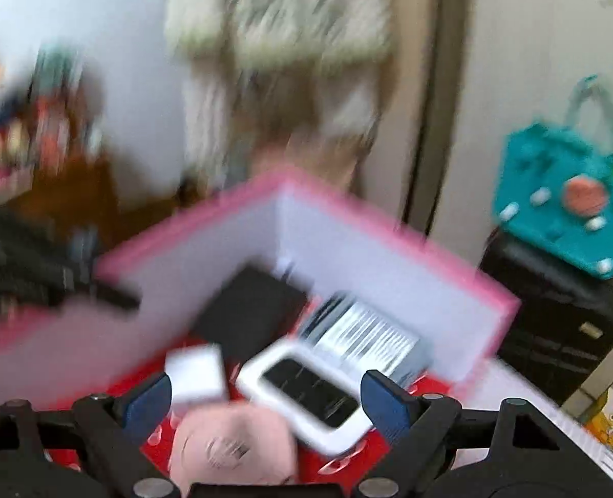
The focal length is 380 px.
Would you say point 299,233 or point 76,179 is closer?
point 299,233

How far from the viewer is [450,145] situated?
0.923m

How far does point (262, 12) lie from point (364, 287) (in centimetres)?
75.5

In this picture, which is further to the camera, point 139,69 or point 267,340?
point 139,69

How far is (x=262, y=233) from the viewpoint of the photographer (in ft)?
1.105

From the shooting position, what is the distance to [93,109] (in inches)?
46.98

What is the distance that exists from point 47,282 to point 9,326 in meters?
0.055

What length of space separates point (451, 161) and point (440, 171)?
1.94 inches

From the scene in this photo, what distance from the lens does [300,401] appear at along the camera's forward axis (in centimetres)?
24.4

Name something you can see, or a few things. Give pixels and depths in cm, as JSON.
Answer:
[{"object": "pink case", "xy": [237, 442], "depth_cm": 20.3}, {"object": "box", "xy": [373, 265], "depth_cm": 28.8}]

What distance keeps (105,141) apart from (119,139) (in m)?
0.323

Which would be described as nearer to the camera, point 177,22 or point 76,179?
point 177,22

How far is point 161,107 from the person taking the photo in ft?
4.526

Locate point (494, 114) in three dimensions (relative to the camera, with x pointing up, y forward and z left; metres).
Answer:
(0.329, 0.794, -0.455)

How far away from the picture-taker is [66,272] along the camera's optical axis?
0.599 feet

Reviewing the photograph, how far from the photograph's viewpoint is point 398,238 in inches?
10.30

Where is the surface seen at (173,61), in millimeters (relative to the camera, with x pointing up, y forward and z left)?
(756, 1309, 497)

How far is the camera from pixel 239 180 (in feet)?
4.239
